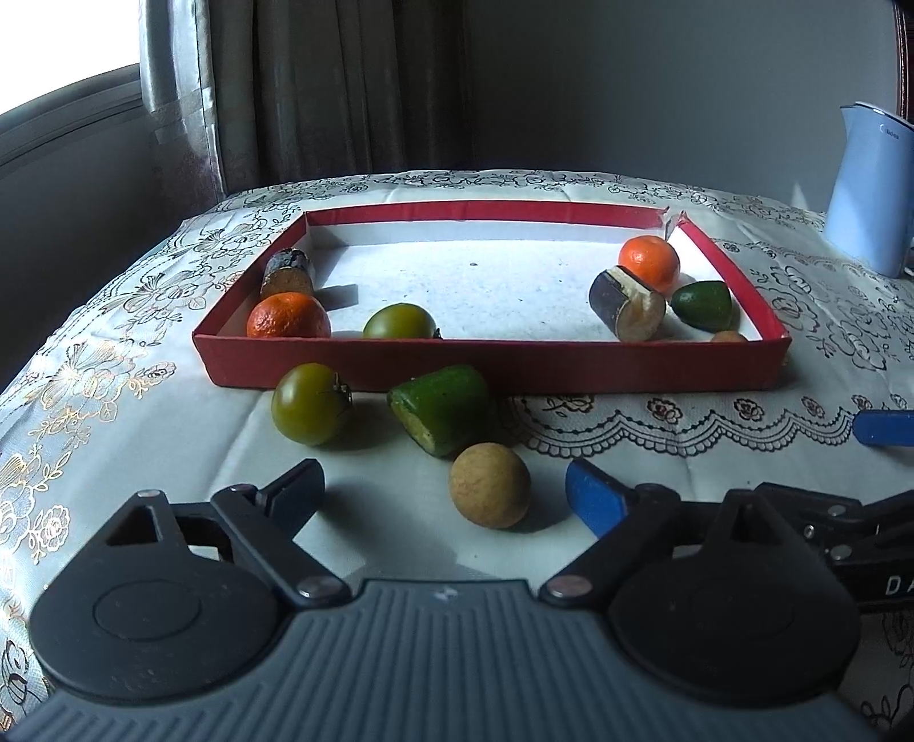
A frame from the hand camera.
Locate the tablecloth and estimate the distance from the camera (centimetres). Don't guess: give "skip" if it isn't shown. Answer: x=142, y=434, 17.7cm
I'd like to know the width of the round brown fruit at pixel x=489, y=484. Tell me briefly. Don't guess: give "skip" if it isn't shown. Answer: Measured across, the round brown fruit at pixel x=489, y=484 comes to 2.7cm.
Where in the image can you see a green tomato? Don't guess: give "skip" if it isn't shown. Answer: x=308, y=403
